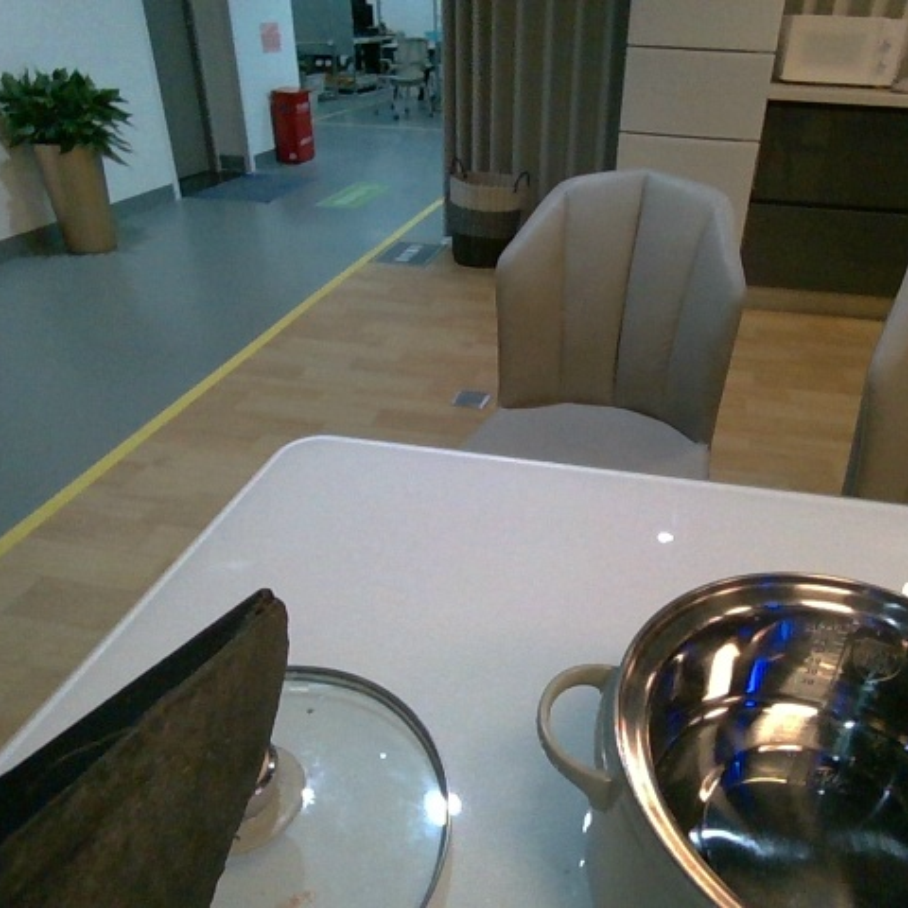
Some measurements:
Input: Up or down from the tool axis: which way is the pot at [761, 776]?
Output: It's down.
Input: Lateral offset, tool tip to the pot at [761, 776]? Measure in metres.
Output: About 0.13 m right.
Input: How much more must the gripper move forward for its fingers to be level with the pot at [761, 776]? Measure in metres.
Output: 0.21 m in the pointing direction.
